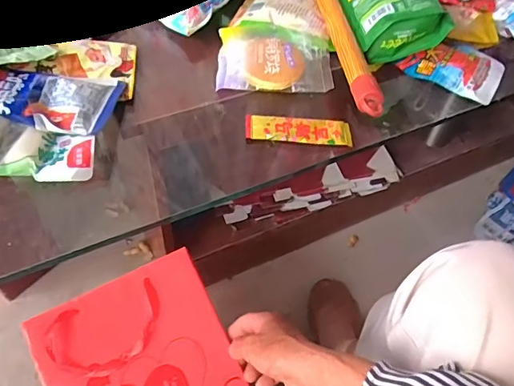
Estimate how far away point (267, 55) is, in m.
0.522
